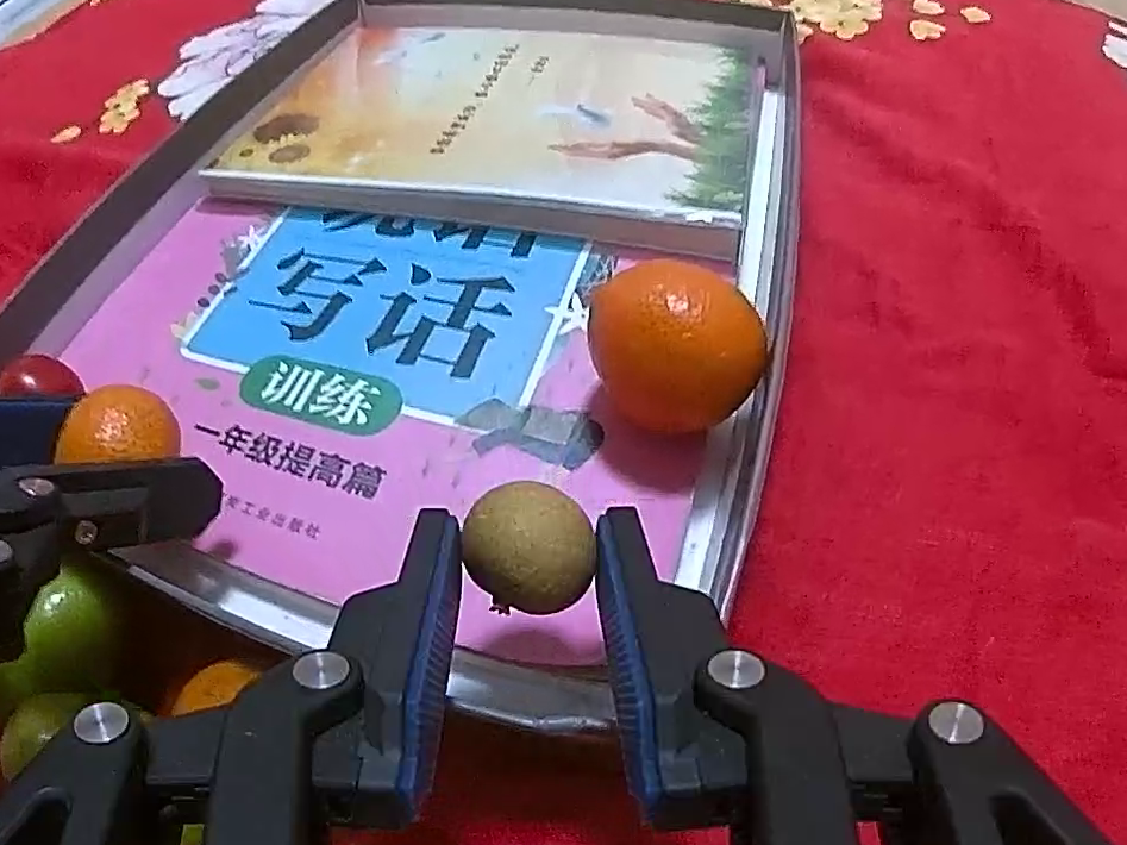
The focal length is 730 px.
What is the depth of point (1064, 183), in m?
0.222
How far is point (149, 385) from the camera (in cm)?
20.6
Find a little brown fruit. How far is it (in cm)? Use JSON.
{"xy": [530, 545], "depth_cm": 11.5}
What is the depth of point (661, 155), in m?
0.249
